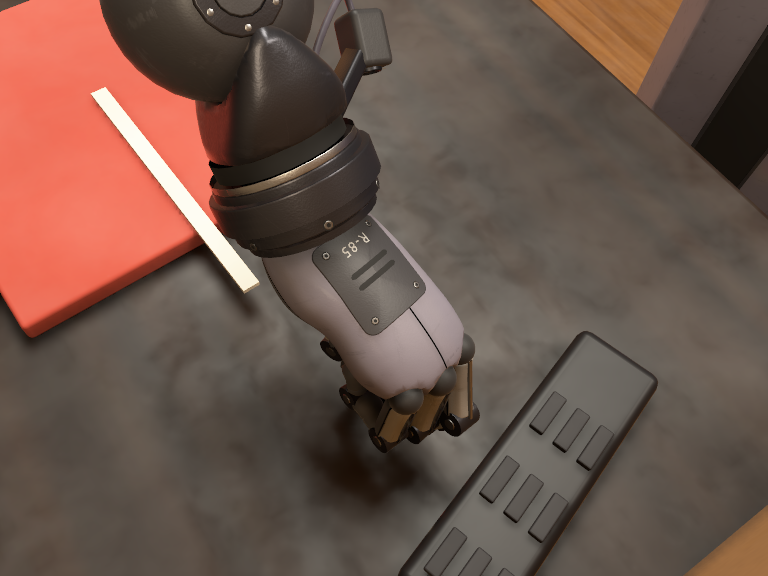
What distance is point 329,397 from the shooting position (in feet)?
1.246

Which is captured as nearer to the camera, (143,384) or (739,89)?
(143,384)

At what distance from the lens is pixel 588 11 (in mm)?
1774

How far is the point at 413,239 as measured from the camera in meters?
0.434

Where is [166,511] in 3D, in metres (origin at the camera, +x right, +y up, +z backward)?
(-0.106, -0.109, -0.345)

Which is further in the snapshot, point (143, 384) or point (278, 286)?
point (143, 384)

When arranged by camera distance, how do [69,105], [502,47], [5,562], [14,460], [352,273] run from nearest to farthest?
[352,273] < [5,562] < [14,460] < [69,105] < [502,47]

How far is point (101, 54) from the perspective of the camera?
0.476m

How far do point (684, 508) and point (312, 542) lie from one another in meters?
0.188

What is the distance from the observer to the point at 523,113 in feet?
1.617

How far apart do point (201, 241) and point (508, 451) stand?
0.694 feet

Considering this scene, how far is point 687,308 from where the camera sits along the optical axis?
16.58 inches

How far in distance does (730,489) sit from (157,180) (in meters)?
0.361

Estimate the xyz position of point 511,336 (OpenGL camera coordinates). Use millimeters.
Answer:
(73, -28, -405)

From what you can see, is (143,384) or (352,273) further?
(143,384)

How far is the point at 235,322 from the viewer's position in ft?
1.308

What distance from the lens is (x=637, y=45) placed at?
1.721 m

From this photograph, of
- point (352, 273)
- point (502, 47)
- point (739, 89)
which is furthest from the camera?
point (739, 89)

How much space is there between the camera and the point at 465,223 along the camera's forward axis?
443mm

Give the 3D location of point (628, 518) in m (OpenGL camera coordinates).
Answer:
(0.123, -0.116, -0.357)

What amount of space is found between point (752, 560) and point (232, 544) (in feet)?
0.735

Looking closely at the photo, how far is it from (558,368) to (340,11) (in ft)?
1.054

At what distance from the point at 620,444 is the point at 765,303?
0.144 meters
